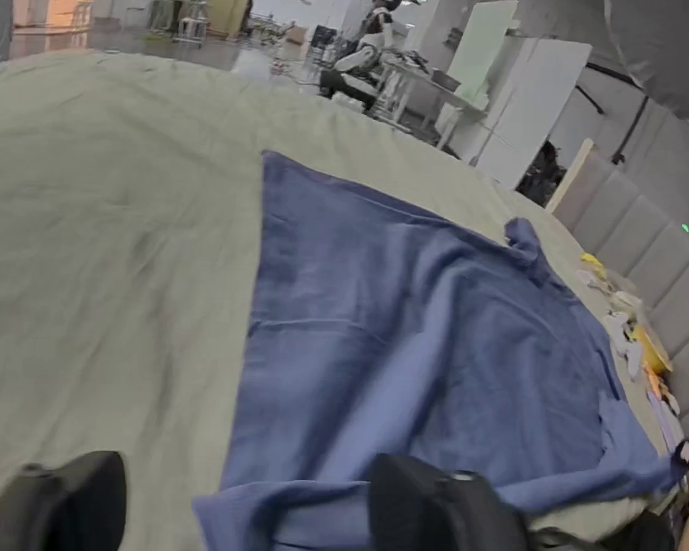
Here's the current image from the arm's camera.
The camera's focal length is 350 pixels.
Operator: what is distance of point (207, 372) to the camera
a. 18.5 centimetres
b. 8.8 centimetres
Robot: a. 18.5 centimetres
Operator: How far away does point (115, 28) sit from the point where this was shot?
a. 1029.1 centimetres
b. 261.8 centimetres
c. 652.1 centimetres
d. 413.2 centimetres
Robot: d. 413.2 centimetres
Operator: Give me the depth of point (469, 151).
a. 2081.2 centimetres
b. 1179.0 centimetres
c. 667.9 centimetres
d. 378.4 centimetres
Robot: d. 378.4 centimetres
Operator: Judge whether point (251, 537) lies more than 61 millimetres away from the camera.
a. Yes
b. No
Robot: a. Yes
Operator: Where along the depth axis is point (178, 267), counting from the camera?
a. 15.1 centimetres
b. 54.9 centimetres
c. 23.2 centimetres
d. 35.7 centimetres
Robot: c. 23.2 centimetres
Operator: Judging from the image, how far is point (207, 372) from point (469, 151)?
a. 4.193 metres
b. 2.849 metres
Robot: a. 4.193 metres
